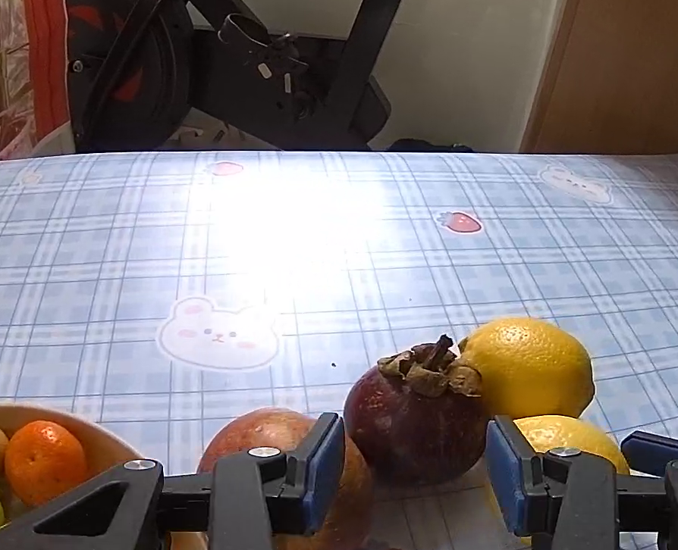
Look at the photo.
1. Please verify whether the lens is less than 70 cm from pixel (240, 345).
Yep.
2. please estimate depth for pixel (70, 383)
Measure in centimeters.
26.1
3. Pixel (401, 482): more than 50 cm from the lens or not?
Nope.
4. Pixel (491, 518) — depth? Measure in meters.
0.224
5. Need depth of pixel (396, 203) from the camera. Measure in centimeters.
39.8
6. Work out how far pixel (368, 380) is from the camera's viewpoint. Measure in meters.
0.223
